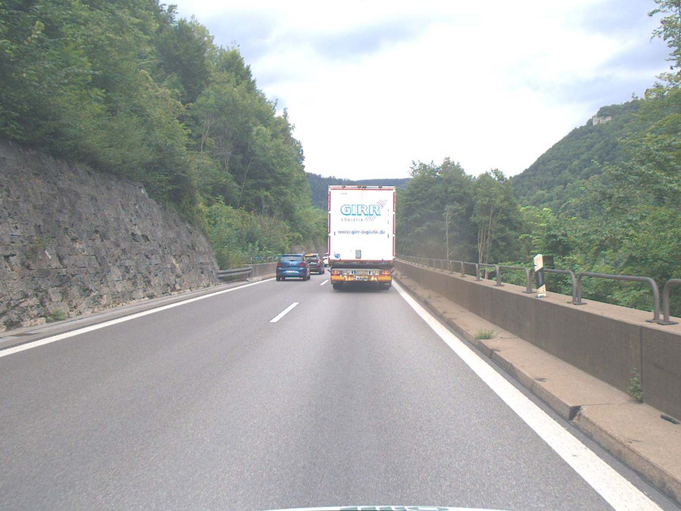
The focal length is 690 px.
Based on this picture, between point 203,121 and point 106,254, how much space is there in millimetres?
58453

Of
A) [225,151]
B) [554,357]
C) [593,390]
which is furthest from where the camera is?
[225,151]

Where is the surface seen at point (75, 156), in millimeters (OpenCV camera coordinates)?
(-7350, -2613, 19248)

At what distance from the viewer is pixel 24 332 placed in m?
13.2

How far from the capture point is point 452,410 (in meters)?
6.79

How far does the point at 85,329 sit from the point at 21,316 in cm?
136

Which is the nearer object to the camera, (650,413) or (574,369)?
(650,413)

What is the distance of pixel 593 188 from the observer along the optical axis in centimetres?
2580

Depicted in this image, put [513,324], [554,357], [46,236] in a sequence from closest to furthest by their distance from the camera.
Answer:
[554,357]
[513,324]
[46,236]

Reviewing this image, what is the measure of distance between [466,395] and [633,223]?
58.0ft

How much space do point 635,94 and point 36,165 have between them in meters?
30.0

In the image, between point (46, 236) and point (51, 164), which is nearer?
point (46, 236)

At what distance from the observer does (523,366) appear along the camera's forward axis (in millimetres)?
8693

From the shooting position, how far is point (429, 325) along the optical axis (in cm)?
1474

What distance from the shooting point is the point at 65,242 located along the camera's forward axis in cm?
1694

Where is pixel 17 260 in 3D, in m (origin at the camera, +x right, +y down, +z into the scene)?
(-6.63, 0.10, 14.28)

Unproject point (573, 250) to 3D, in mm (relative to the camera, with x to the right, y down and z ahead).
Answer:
(9475, -212, 27763)

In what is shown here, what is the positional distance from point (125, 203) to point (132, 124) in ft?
8.50

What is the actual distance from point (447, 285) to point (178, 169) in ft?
42.5

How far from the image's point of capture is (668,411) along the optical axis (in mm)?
5965

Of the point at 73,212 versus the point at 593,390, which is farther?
the point at 73,212

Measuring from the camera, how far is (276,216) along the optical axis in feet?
247

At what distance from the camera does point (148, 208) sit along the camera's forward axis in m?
25.1
